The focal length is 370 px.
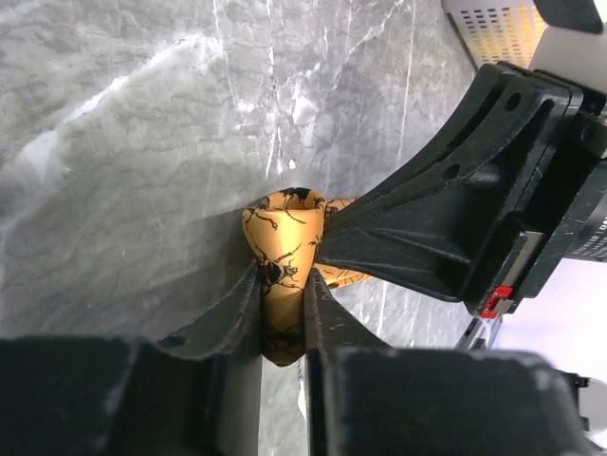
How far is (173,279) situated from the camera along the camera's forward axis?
0.150 m

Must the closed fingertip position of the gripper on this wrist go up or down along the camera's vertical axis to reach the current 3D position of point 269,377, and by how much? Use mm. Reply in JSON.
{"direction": "down", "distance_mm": 61}

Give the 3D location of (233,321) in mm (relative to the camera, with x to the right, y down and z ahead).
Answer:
(-16, 22, 89)

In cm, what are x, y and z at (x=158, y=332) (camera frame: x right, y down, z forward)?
(-5.6, 4.0, 14.5)

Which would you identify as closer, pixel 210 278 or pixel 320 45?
pixel 210 278

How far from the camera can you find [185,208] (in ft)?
0.502

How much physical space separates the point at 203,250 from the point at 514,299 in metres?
0.138

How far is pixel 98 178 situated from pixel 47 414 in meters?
0.112

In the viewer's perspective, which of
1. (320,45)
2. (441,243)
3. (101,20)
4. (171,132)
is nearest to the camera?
(101,20)

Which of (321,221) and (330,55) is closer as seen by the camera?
(321,221)

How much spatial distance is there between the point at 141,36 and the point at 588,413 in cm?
53.8

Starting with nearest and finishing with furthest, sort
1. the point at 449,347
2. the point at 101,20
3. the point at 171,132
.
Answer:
the point at 101,20, the point at 171,132, the point at 449,347

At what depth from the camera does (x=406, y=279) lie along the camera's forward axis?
0.182 meters

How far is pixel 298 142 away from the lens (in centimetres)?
21.1

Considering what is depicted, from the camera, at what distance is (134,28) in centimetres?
13.3

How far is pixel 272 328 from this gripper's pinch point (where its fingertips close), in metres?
0.032

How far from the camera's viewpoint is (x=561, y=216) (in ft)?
0.454

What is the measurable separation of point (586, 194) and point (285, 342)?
119 mm

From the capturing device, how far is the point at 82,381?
1.25 inches

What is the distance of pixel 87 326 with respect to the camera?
124 millimetres

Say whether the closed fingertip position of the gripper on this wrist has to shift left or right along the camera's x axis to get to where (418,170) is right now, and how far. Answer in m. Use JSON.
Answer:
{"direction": "right", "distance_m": 0.059}

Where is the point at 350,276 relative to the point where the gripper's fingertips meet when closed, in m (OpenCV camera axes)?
(0.034, 0.009, 0.067)

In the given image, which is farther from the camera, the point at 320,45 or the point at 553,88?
the point at 320,45

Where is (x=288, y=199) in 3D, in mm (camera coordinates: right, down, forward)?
(-6, -15, 175)

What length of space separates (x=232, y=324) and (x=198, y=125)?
0.328 ft

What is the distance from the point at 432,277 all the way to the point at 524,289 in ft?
0.130

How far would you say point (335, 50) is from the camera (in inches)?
9.40
